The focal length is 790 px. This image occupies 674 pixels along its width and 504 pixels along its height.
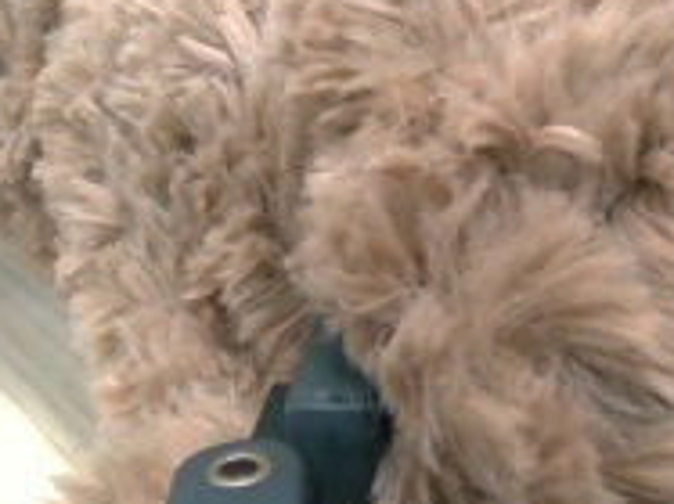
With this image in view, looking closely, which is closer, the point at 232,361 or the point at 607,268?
the point at 607,268

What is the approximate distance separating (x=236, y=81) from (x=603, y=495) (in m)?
0.068

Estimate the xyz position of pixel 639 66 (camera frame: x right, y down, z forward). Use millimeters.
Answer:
(30, -19, 76)

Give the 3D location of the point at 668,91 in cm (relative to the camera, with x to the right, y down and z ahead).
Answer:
(3.3, -1.6, 7.5)

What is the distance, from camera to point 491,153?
0.257 feet

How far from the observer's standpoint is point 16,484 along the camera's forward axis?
0.195m

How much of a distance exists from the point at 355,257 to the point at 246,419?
0.031 metres

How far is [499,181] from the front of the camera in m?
0.078

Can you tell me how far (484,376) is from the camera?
73 mm

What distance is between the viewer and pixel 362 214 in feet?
0.266

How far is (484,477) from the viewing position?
0.069m

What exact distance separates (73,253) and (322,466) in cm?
7.4

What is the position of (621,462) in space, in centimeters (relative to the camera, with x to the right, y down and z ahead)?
(2.6, 2.0, 6.9)

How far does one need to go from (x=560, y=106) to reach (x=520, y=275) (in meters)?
0.018

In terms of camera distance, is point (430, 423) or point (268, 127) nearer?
point (430, 423)

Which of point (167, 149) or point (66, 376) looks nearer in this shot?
point (167, 149)

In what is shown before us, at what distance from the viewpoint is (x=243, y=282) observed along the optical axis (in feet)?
0.330

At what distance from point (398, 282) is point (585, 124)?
0.080 ft

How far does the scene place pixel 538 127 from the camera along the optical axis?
7.7 centimetres

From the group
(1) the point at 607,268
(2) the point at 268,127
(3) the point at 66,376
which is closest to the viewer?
(1) the point at 607,268

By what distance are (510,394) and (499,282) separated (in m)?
0.011

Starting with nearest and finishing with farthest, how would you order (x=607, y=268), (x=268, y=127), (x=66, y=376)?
1. (x=607, y=268)
2. (x=268, y=127)
3. (x=66, y=376)

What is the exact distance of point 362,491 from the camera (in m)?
0.077
